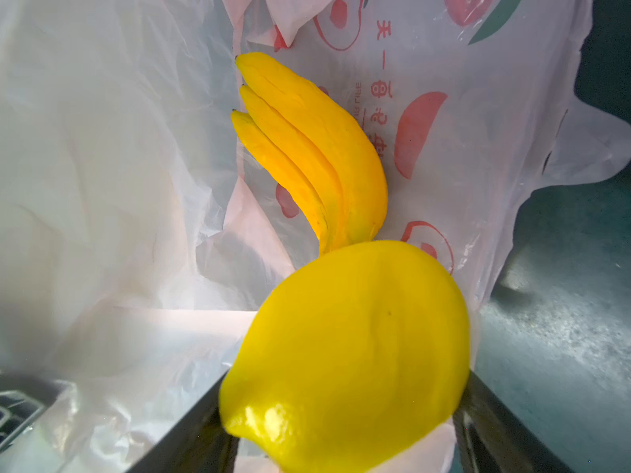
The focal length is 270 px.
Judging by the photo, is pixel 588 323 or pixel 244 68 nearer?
pixel 588 323

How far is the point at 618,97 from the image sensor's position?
10.7 centimetres

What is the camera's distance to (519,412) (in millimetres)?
169

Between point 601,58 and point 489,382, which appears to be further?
point 489,382

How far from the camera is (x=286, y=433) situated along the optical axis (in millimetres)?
68

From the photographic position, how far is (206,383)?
1.055 feet

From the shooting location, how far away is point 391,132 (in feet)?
0.608

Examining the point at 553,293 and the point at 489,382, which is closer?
the point at 553,293

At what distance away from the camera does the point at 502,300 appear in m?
0.164

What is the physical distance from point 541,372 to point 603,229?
0.292 feet

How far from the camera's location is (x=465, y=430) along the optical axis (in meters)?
0.086

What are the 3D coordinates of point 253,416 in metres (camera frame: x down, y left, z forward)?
(0.044, 0.016, 0.072)

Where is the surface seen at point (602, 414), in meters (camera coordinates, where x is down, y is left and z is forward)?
(0.092, -0.159, 0.134)

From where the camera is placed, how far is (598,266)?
0.125 m

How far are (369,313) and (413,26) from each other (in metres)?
0.164

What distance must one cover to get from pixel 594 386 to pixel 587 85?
5.82 inches

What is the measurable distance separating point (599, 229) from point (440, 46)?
0.124m

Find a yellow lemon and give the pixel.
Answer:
[345, 348]
